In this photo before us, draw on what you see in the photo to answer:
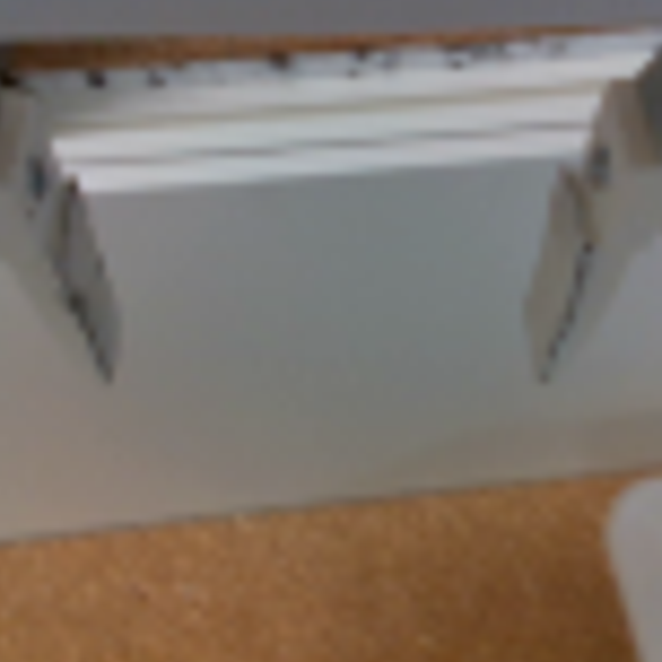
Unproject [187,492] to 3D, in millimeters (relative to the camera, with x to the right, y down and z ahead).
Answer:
(-75, 84, 482)

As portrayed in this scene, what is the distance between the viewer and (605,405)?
0.468 metres

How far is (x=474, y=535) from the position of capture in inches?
20.13

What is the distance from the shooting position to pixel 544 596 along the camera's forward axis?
0.494m

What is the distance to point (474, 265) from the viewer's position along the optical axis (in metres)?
0.346

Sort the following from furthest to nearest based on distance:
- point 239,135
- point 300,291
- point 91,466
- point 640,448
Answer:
point 640,448 → point 91,466 → point 300,291 → point 239,135

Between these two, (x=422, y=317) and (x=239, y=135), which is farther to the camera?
(x=422, y=317)

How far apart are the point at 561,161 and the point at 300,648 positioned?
0.294 meters

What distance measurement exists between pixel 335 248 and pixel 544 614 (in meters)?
0.267

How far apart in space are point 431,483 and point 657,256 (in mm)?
206

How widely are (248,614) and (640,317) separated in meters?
0.250

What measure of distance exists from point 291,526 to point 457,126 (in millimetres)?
278

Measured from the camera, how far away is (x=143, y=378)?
1.269ft

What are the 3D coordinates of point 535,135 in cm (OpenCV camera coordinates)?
(6.8, -6.5, 30.3)

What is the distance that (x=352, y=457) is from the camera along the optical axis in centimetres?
47.7

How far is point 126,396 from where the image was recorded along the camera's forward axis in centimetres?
39.7

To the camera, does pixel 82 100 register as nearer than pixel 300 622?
Yes

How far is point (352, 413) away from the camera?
0.439 metres

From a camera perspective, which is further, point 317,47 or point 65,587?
point 65,587

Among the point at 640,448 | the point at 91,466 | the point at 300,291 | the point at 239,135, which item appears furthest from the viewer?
the point at 640,448

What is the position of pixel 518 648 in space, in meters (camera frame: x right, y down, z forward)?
(0.097, 0.166, 0.479)

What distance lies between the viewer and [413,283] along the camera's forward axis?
351mm
